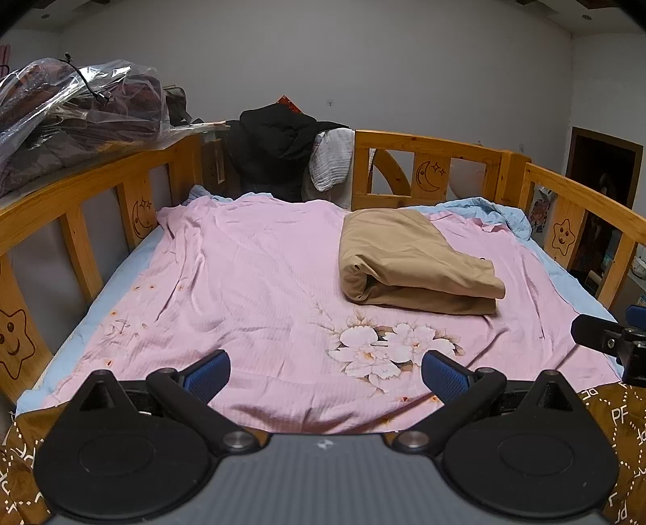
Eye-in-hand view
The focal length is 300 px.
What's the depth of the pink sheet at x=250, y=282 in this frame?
48.1 cm.
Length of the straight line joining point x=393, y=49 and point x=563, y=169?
200.2 cm.
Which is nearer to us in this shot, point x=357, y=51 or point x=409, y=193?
Point x=409, y=193.
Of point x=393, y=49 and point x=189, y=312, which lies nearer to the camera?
Point x=189, y=312.
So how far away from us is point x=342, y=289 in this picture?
47.0 cm.
